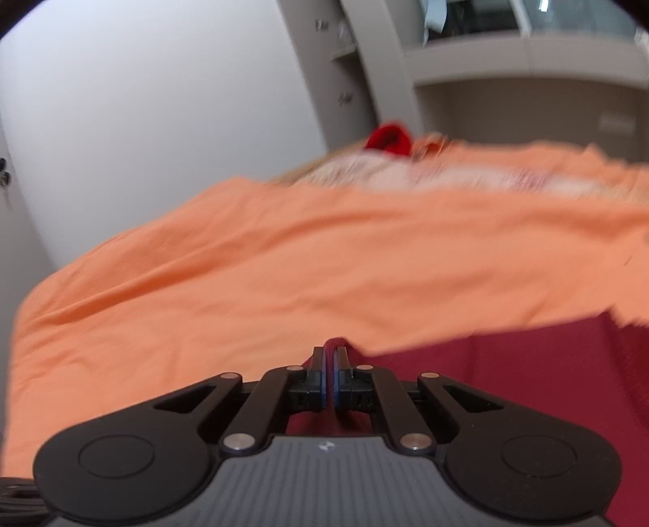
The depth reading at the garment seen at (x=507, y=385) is 146 millimeters.
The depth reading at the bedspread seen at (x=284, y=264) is 347 millimeters.
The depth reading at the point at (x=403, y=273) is 273 millimeters.
